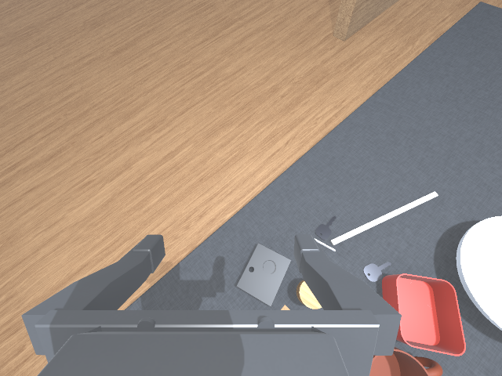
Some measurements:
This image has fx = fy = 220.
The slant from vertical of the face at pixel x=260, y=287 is 90 degrees.
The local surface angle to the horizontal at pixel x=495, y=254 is 0 degrees.
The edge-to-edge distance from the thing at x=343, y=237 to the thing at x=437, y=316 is 3.0 inches.
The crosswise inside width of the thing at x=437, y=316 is 2.8 inches.
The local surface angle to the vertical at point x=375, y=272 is 90 degrees.
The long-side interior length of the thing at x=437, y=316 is 3.4 inches.
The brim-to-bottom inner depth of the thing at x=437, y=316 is 1.7 inches.
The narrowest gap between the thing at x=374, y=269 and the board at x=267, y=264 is 4.7 inches.
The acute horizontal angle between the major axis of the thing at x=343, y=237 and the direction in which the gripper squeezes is 23 degrees.
